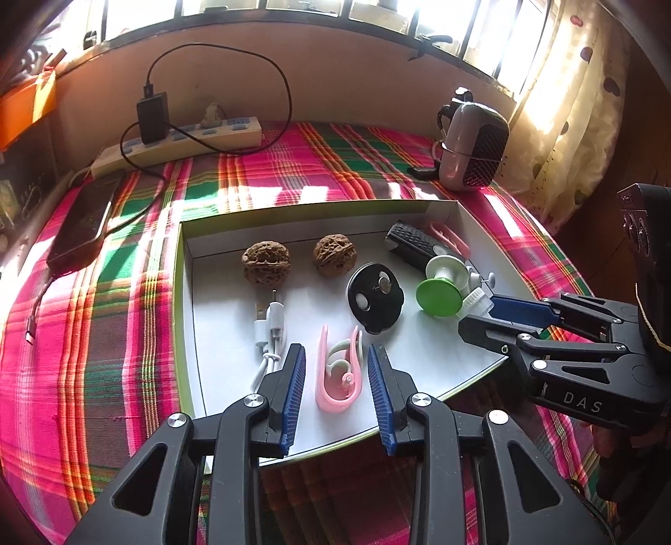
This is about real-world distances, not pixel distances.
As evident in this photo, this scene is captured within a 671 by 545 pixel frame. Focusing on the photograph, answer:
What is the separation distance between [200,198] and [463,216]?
255 mm

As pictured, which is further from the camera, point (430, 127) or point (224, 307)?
point (430, 127)

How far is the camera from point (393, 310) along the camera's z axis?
0.524 feet

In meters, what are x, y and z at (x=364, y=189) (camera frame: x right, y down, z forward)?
(0.031, -0.103, 0.265)

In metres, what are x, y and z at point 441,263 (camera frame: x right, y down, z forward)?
(0.077, -0.016, 0.175)

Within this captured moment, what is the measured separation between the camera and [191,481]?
0.165 ft

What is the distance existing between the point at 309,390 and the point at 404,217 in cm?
16.2

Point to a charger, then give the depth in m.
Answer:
[153,119], 0.224 m

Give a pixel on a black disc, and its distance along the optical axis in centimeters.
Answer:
(375,297), 15.3 centimeters

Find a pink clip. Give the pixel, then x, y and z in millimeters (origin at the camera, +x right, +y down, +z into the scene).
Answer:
(339,369), at (2, 43, 125)

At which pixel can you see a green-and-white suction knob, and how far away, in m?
(440, 289), 0.157 m

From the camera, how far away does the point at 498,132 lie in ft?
0.812

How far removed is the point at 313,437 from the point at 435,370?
0.282ft

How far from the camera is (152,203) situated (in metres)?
0.204

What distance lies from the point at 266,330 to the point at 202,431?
76mm

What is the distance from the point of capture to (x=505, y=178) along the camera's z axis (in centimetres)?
60.3

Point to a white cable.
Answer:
[268,330]

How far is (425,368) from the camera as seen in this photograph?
0.150 meters

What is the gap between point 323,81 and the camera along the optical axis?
35.1 centimetres

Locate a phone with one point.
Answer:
[84, 221]

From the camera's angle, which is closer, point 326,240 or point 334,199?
point 326,240

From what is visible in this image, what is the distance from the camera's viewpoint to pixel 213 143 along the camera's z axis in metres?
0.270

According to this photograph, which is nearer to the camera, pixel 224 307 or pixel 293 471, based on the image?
pixel 293 471
